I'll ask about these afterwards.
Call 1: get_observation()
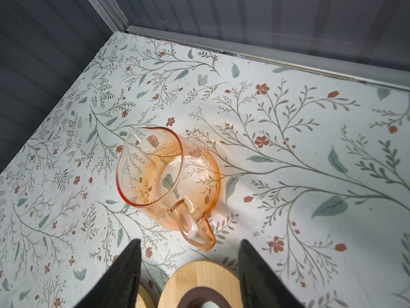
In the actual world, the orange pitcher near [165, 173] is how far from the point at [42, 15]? about 51.8 cm
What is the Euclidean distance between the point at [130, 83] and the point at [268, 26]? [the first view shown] about 28.3 cm
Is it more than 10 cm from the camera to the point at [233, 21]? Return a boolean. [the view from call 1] true
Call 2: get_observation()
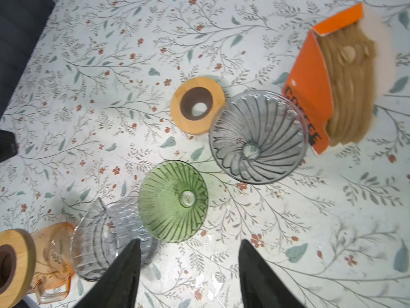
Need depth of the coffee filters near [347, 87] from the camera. about 20.4 cm
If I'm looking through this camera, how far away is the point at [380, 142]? about 25.7 cm
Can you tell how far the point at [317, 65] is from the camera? about 19.5 cm
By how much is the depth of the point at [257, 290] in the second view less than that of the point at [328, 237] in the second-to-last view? 9.3 cm
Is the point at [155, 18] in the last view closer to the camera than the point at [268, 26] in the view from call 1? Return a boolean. false
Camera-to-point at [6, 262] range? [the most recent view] about 23.6 cm
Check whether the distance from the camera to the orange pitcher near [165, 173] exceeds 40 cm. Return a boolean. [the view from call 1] false
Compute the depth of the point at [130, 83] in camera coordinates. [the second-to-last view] about 36.6 cm
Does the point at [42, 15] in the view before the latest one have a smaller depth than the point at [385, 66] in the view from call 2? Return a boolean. false
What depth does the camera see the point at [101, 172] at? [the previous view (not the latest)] about 29.7 cm
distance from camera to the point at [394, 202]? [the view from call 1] about 16.5 cm
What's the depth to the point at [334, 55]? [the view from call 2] about 19.1 cm
